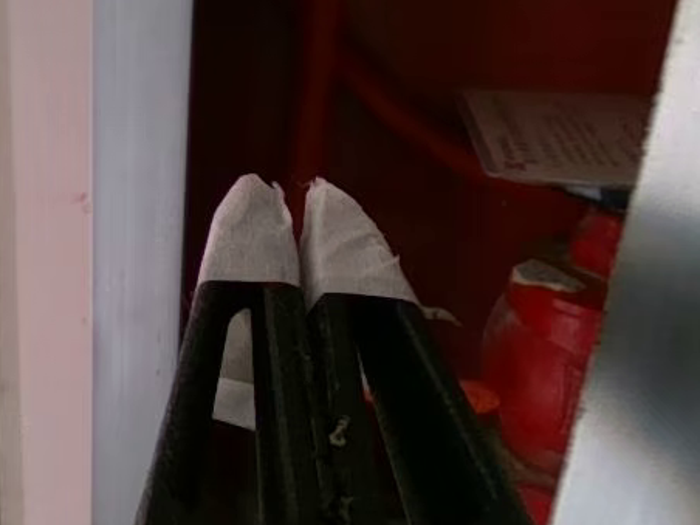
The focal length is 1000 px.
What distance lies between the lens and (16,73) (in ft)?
1.865

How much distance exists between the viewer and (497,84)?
55.4cm

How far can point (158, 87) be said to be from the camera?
14.78 inches

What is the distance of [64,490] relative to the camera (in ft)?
2.232

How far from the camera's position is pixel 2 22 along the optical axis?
581mm

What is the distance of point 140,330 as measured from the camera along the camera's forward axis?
41.7cm

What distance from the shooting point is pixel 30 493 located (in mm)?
688

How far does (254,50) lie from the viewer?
50.2 centimetres

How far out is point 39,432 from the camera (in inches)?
26.20
